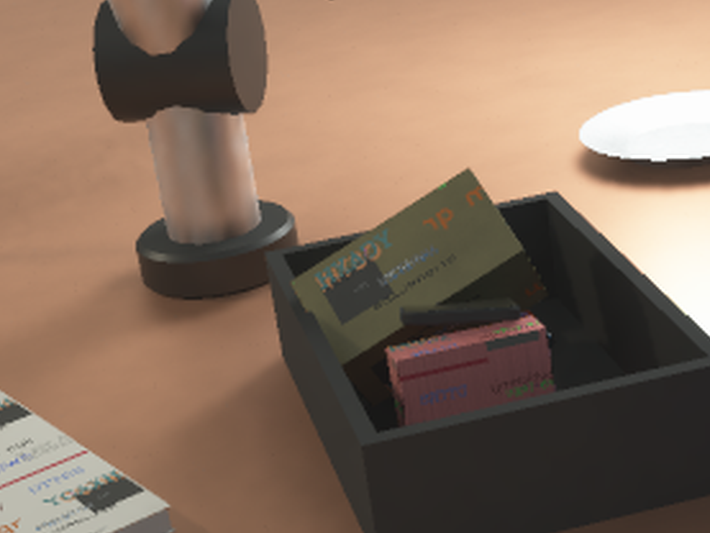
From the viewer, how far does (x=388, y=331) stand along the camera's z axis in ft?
3.46

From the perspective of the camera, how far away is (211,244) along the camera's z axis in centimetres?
133.0

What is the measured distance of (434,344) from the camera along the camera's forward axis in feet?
3.32

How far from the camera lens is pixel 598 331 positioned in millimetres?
1144

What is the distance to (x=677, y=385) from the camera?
93.3 centimetres

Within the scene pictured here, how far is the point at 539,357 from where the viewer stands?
1013mm

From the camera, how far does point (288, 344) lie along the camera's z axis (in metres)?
1.16

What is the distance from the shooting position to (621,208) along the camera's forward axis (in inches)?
54.12

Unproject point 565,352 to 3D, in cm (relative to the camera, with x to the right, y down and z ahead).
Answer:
(13.3, 5.4, 114.5)

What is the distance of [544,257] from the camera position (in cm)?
121.5
